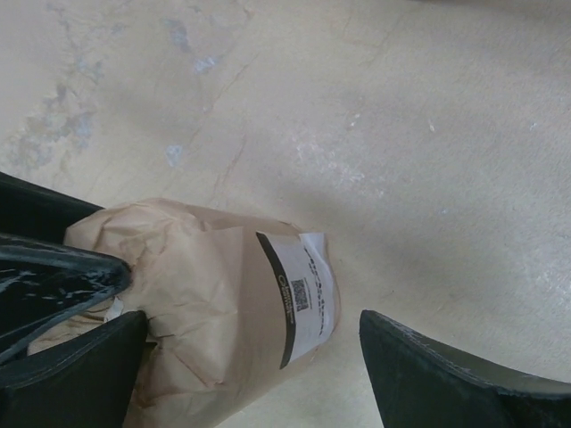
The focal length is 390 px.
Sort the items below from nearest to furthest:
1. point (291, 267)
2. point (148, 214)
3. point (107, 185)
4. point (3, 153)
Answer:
point (148, 214), point (291, 267), point (107, 185), point (3, 153)

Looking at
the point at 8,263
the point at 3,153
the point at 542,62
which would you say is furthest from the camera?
the point at 3,153

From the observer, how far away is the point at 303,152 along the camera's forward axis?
0.810 ft

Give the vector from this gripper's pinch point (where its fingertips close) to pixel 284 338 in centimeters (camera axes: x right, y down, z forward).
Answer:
(1.3, 1.3, 1.2)

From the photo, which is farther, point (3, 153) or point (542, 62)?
point (3, 153)

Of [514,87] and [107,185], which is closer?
[514,87]

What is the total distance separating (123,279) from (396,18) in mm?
206

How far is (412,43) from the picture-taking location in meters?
0.23

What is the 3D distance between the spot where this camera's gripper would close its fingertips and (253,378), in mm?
23

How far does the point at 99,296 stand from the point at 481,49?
0.718ft

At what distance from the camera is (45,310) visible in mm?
124

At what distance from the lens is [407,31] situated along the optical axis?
22.6cm

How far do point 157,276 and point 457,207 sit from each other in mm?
157

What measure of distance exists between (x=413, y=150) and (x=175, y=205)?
0.452 ft

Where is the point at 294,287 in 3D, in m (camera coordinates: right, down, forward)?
(0.004, 0.033, 0.172)

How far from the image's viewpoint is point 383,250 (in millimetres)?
224

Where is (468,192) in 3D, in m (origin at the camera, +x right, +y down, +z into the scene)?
(0.095, -0.011, 0.209)

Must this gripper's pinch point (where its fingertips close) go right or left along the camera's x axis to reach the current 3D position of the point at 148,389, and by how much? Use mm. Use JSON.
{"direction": "left", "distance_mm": 31}

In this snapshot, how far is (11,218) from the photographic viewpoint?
0.14m

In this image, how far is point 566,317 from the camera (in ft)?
0.62

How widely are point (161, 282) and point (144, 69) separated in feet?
0.77

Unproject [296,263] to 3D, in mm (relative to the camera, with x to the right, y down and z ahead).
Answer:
(5, 23, 184)

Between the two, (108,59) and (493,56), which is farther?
(108,59)

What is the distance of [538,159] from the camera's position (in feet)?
0.65

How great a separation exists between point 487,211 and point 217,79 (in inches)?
7.63

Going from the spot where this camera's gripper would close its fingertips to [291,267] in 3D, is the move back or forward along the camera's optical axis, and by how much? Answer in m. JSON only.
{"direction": "forward", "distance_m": 0.031}

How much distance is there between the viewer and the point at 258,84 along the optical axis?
26.4 centimetres
